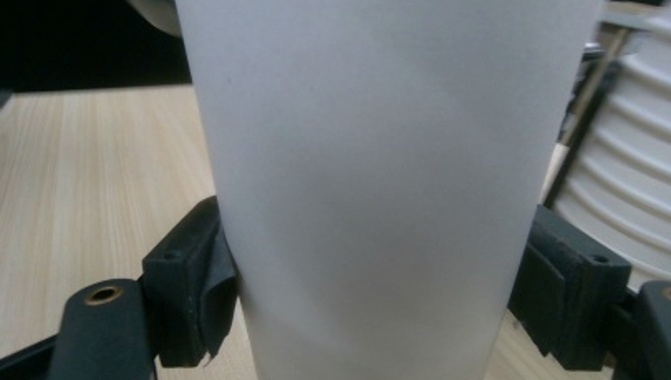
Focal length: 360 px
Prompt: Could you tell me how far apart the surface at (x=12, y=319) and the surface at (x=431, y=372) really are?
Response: 18.3 cm

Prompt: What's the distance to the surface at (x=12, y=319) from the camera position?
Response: 15.5 cm

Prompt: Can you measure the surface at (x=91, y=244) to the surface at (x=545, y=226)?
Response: 21.7 cm

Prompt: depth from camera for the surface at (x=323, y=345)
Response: 6.4 cm

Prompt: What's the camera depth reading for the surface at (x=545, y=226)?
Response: 7.3 cm

